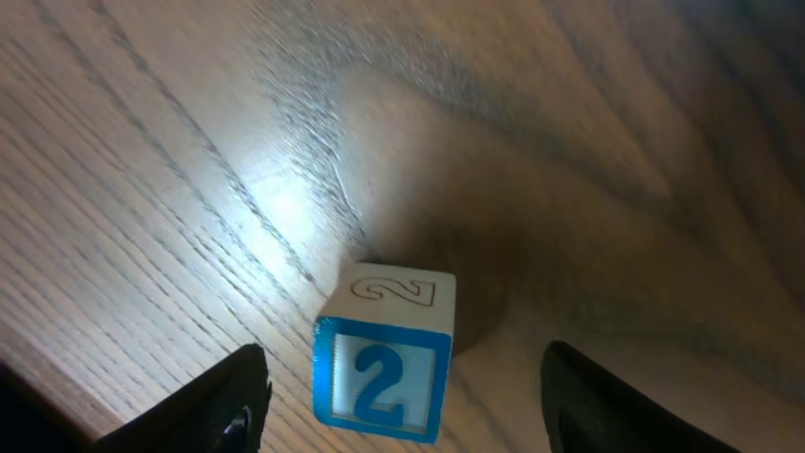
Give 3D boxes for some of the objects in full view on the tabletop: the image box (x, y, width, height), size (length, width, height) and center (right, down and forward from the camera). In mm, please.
1. wooden number block: [313, 263, 142, 180], [30, 28, 31], [-3, 28, 102] mm

